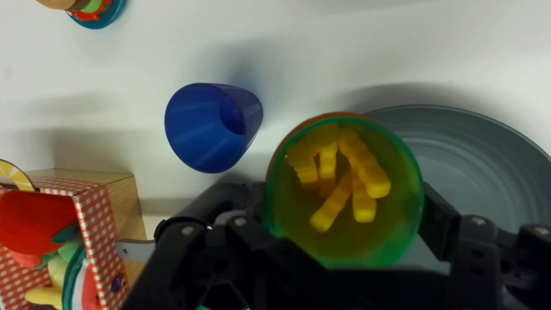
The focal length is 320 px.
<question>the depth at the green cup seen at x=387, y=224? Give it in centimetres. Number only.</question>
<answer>17.1</answer>
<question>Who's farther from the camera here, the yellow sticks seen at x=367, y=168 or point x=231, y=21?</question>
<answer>point x=231, y=21</answer>
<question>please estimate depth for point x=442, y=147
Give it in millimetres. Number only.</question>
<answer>283</answer>
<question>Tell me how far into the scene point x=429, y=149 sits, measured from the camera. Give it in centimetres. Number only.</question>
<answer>28.9</answer>
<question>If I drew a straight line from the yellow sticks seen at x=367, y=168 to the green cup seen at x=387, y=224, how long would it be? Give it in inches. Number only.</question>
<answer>1.2</answer>
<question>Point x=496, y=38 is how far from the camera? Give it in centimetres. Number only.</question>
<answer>25.4</answer>
